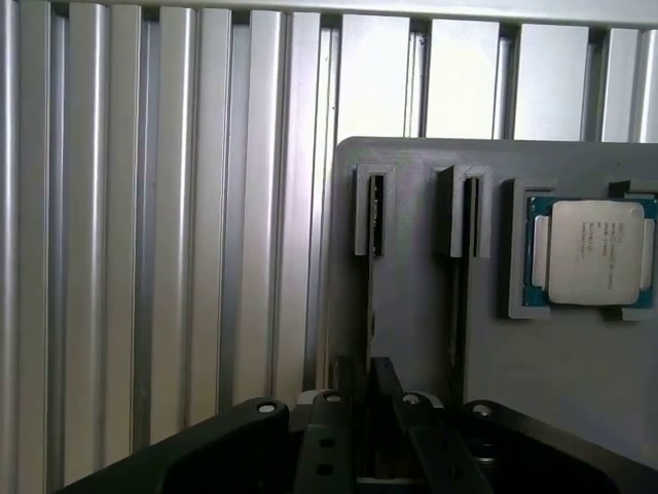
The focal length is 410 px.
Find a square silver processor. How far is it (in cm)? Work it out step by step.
Position in the image: (597, 247)
Edges: (590, 305), (596, 201)
Apparent size = √((596 − 590)² + (305 − 201)²) = 104 px
Real size ≈ 4.2 cm
Depth = focal length × real size / apparent size = 410 × 4.2 / 104 = 16.6 cm
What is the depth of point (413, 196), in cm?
17.4
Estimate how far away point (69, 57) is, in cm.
18.1
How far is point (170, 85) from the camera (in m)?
0.181
